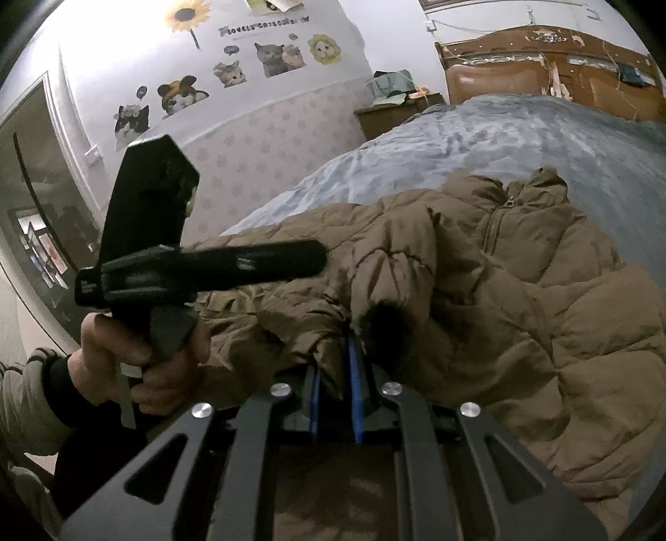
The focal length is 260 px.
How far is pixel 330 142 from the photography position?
1.876 meters

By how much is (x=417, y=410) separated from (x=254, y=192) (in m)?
1.745

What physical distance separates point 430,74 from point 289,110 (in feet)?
4.142

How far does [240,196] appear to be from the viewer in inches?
61.19

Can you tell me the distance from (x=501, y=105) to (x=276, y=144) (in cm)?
148.0

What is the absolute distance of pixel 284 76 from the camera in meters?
1.457

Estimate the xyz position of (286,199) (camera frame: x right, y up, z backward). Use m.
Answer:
(-0.146, 0.240, -0.778)

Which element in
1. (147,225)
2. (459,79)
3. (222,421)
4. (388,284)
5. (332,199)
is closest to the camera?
(222,421)

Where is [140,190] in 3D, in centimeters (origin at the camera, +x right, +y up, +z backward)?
(-13.4, 6.0, -13.5)

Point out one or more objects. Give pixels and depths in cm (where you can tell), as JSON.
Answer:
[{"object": "nightstand", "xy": [395, 112], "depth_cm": 168.7}, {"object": "dark cuff", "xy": [384, 325]}]

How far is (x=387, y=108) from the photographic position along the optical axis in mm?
1707

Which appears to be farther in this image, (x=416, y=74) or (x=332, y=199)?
(x=416, y=74)

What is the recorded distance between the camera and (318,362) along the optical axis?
0.318ft

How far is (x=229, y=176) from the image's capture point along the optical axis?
1.464 metres

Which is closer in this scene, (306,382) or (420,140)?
(306,382)

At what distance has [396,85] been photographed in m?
1.745

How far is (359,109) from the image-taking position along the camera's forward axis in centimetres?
192.0

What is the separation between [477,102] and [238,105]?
4.949ft
